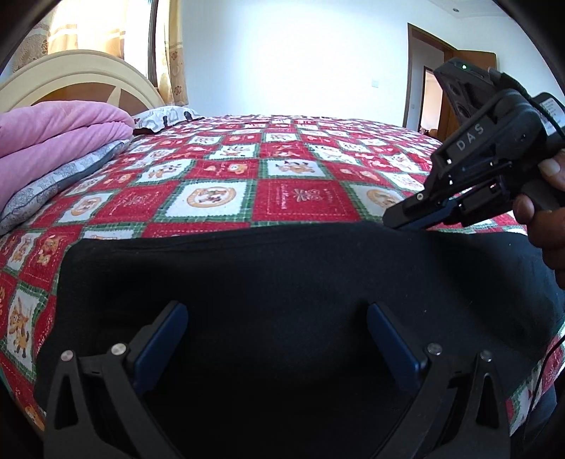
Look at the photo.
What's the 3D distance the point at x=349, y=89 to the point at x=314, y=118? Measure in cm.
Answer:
Roughly 138.8 centimeters.
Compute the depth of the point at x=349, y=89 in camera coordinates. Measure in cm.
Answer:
Roughly 181.5 centimeters from the viewpoint.
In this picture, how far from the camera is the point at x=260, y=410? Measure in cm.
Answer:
I'd estimate 7.2 centimeters.
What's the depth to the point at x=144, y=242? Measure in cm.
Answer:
12.2 centimeters.
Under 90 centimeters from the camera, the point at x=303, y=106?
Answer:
No
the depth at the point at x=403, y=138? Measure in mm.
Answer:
Close to 779 millimeters.
